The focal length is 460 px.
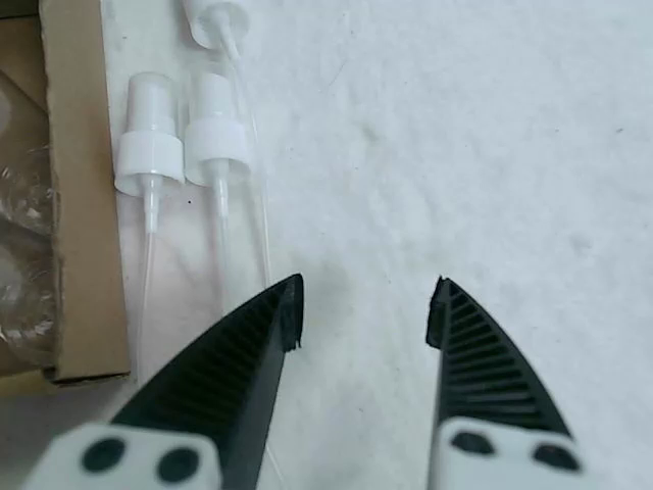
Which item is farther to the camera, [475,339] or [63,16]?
[63,16]

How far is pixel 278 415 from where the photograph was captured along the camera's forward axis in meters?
0.161

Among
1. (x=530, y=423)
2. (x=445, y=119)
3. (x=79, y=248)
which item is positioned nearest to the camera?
(x=530, y=423)

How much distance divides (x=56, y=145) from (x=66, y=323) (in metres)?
0.051

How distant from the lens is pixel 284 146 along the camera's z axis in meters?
0.185

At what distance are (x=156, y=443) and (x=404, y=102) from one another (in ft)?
0.522

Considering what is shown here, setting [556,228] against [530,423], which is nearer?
[530,423]

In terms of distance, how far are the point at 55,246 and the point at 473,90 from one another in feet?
0.539

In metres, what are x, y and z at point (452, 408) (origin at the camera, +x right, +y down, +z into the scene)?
(0.022, 0.031, 0.089)

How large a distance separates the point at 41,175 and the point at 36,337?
2.36 inches

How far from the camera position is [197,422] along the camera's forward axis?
0.276 feet

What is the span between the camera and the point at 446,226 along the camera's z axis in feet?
0.586

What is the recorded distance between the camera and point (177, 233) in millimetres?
176

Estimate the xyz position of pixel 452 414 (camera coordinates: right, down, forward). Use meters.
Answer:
(0.022, 0.032, 0.087)

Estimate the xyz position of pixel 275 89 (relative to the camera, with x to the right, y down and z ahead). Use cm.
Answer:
(-2.5, -6.5, 19.1)

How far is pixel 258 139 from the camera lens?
18.6cm

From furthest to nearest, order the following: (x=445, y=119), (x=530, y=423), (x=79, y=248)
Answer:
(x=445, y=119), (x=79, y=248), (x=530, y=423)

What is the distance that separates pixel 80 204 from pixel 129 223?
32 millimetres

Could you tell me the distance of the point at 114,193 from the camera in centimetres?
17.7

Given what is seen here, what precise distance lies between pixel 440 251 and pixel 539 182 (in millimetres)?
50

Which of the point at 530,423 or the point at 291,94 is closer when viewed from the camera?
the point at 530,423

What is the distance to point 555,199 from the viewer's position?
0.182 m

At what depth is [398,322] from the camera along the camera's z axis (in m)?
0.170
